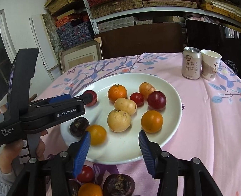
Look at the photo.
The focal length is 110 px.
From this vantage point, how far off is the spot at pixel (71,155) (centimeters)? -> 7.3 centimeters
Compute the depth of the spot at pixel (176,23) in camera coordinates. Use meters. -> 0.744 meters
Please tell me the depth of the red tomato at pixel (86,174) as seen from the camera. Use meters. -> 0.127 meters
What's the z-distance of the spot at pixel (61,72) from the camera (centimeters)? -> 141.5 centimeters
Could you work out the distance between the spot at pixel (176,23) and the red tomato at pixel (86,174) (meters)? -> 1.162 meters
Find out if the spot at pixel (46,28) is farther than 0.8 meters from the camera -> yes
